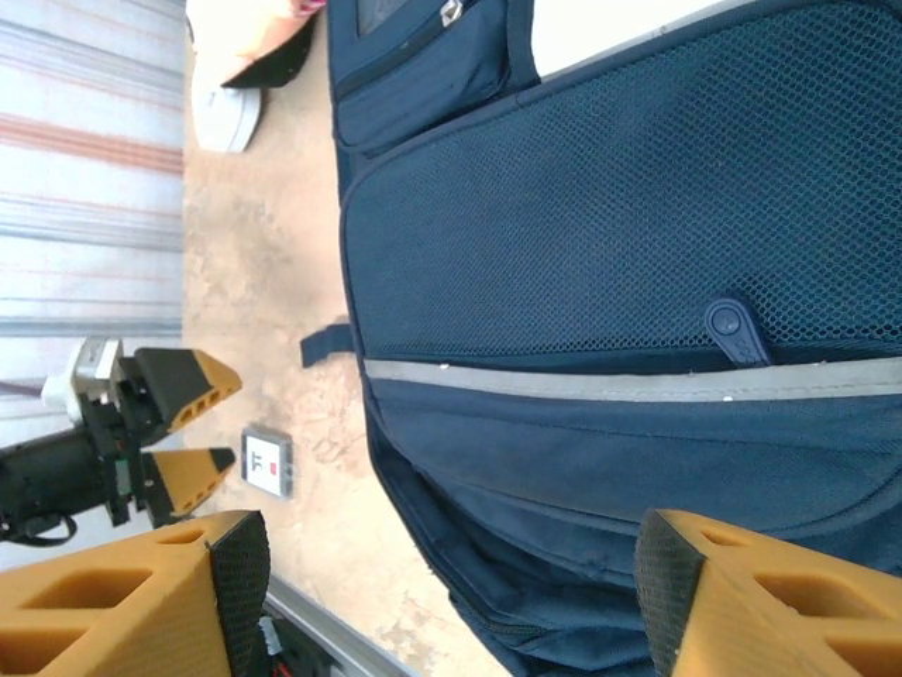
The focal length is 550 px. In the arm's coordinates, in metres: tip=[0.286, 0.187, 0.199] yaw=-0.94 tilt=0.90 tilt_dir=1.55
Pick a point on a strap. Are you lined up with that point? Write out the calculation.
Strap: pixel (333, 339)
Spot straight below the gripper: (715, 457)
Offset right in the picture ≈ -0.320 m
Offset up in the picture ≈ 0.050 m
Picture right, in the arm's axes = (cos(yaw), sin(yaw)) = (cos(-0.94), sin(-0.94)) = (0.590, -0.808)
Picture up, in the arm's axes = (-sin(yaw), cos(yaw)) = (0.808, 0.590)
Move = offset right * picture right + offset up * picture up = -0.320 * (0.590, -0.808) + 0.050 * (0.808, 0.590) = (-0.148, 0.288) m
Target = tip + move = (0.286, 0.187) + (-0.148, 0.288) = (0.138, 0.475) m
Distance to move = sqrt((-0.148)^2 + 0.288^2) = 0.324 m
Lined up (within 0.02 m)? 0.324 >= 0.02, so no
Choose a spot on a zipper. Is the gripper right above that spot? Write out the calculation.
Zipper: pixel (417, 41)
Spot straight below the gripper: (715, 457)
Offset right in the picture ≈ -0.121 m
Offset up in the picture ≈ 0.180 m
Picture right, in the arm's axes = (cos(yaw), sin(yaw)) = (cos(-0.94), sin(-0.94)) = (0.590, -0.808)
Picture up, in the arm's axes = (-sin(yaw), cos(yaw)) = (0.808, 0.590)
Move = offset right * picture right + offset up * picture up = -0.121 * (0.590, -0.808) + 0.180 * (0.808, 0.590) = (0.074, 0.204) m
Target = tip + move = (0.286, 0.187) + (0.074, 0.204) = (0.360, 0.391) m
Distance to move = sqrt(0.074^2 + 0.204^2) = 0.217 m
Lined up (within 0.02 m)? 0.217 >= 0.02, so no
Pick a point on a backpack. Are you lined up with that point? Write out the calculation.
Backpack: pixel (622, 267)
Spot straight below the gripper: (715, 457)
Offset right in the picture ≈ -0.025 m
Offset up in the picture ≈ 0.063 m
Picture right, in the arm's axes = (cos(yaw), sin(yaw)) = (cos(-0.94), sin(-0.94)) = (0.590, -0.808)
Picture up, in the arm's axes = (-sin(yaw), cos(yaw)) = (0.808, 0.590)
Move = offset right * picture right + offset up * picture up = -0.025 * (0.590, -0.808) + 0.063 * (0.808, 0.590) = (0.036, 0.057) m
Target = tip + move = (0.286, 0.187) + (0.036, 0.057) = (0.322, 0.244) m
Distance to move = sqrt(0.036^2 + 0.057^2) = 0.067 m
Lined up (within 0.02 m)? 0.067 >= 0.02, so no
